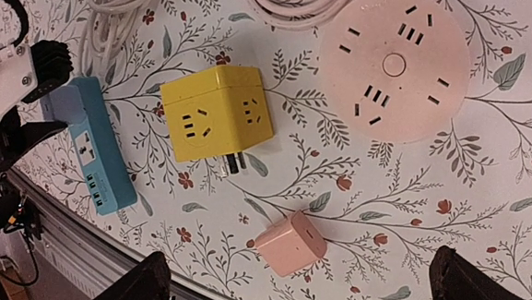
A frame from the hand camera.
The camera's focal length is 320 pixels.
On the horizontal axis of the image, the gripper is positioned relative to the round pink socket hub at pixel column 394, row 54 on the left.
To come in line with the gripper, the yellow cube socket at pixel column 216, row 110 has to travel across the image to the right.
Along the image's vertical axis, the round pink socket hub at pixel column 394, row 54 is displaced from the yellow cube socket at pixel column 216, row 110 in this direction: up.
